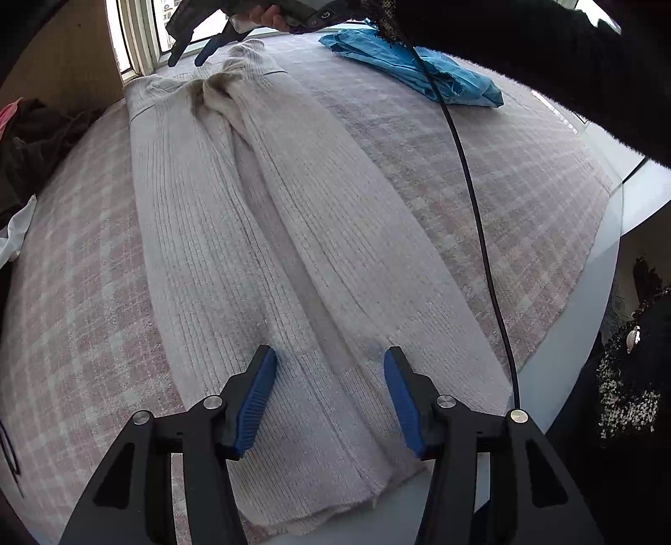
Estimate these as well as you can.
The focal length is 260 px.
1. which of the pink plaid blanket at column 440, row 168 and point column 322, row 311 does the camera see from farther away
Of the pink plaid blanket at column 440, row 168 and point column 322, row 311, the more remote from the camera is the pink plaid blanket at column 440, row 168.
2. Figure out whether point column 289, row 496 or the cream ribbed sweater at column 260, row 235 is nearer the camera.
Depth-wise, of the cream ribbed sweater at column 260, row 235 and point column 289, row 496, the nearer is point column 289, row 496.
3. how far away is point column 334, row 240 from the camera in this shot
From where the picture was taken, point column 334, row 240 is about 15.1 cm away.
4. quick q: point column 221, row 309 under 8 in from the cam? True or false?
true
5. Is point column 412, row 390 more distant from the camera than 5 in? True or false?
false
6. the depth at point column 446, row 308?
Point column 446, row 308 is at a depth of 14.0 cm.
